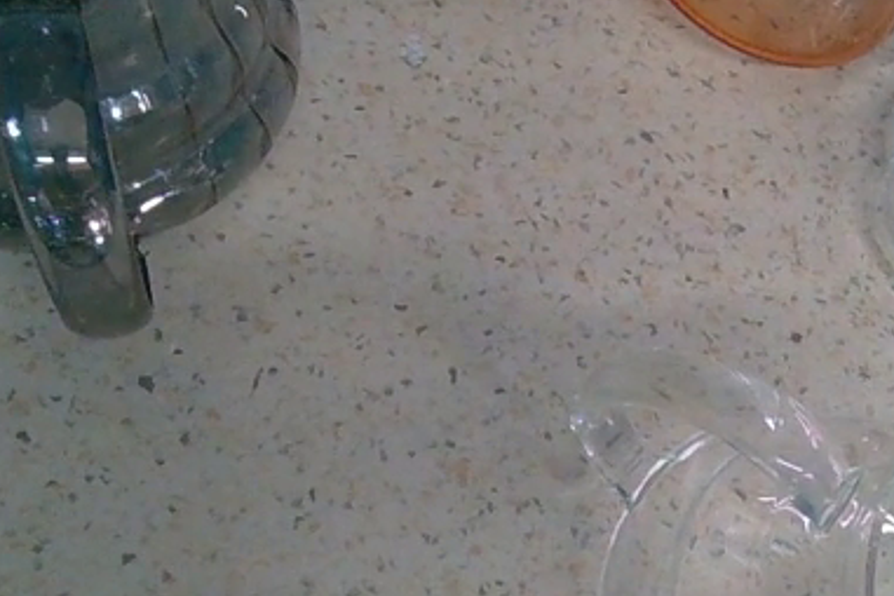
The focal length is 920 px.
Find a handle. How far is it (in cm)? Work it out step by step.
Location: (62, 172)
Edges: (19, 0), (105, 334)
Span in the image = sqrt((105 - 19)**2 + (334 - 0)**2) = 345 px
True span ~ 5.8 cm
Depth = focal length * true span / span in the image = 920 * 5.8 / 345 = 15.5 cm
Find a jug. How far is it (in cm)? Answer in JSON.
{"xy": [48, 36], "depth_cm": 14.2}
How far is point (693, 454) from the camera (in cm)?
24.9
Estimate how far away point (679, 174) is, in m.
0.274
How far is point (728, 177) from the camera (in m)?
0.279
